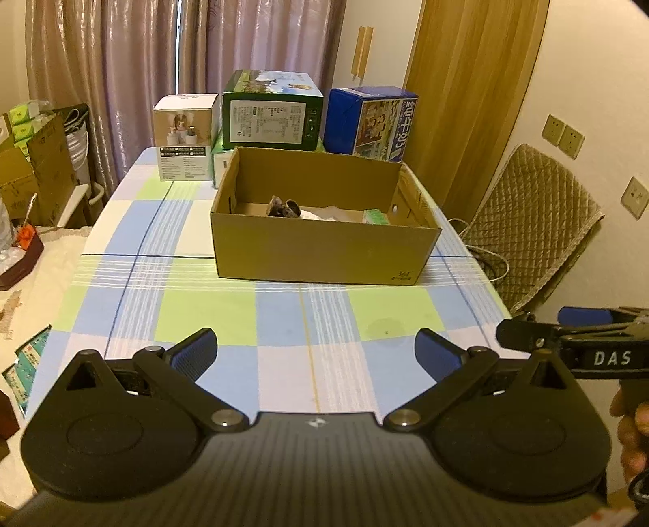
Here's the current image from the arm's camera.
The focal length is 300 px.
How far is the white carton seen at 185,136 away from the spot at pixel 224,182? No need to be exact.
25cm.
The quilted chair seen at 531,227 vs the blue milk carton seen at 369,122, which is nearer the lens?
The blue milk carton.
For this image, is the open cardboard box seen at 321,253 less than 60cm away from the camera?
Yes.
